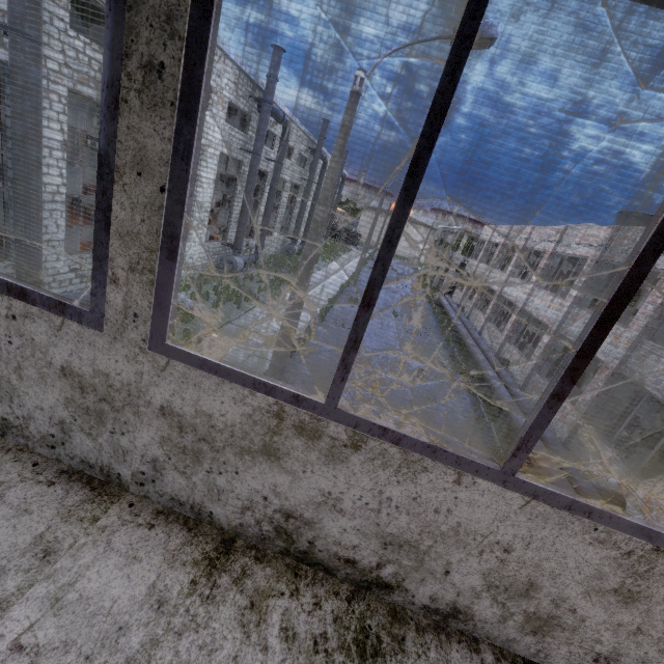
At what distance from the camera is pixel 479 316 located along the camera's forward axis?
87.2 ft

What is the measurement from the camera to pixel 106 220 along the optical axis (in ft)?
4.04

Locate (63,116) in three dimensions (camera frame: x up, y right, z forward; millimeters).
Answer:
(6429, -8009, 9914)

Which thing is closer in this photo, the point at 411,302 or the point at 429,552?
the point at 429,552

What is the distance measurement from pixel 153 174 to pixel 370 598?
1980 millimetres

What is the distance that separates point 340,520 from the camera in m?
1.46

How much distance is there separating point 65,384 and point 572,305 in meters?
18.2

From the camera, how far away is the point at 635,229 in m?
13.0

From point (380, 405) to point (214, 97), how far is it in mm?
16470

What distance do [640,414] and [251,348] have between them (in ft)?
66.8

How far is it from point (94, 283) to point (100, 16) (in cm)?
2385

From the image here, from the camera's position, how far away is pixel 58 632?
1.12 meters

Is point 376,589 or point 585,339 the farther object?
point 376,589

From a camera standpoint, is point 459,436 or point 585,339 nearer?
point 585,339

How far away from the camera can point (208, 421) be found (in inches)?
56.1

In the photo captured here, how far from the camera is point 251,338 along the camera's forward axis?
14.4 meters

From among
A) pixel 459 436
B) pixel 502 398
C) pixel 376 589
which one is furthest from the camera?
pixel 502 398

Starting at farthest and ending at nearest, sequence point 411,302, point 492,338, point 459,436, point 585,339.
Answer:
point 411,302 → point 492,338 → point 459,436 → point 585,339

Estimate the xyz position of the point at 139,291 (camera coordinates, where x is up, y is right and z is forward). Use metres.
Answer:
(0.16, -0.75, 1.29)

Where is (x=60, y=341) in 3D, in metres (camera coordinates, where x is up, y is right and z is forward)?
(-0.04, -1.17, 1.44)

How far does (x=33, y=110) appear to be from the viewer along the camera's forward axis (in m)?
8.02

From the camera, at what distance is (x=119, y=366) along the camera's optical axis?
1420 mm

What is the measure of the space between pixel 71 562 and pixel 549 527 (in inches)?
73.8
